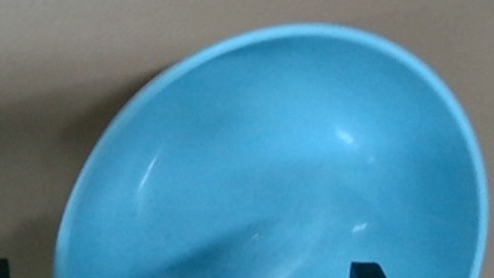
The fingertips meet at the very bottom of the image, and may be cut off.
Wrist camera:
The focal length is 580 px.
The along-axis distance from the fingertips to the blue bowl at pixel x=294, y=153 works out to 5 cm.
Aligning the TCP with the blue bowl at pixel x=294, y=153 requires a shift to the right.
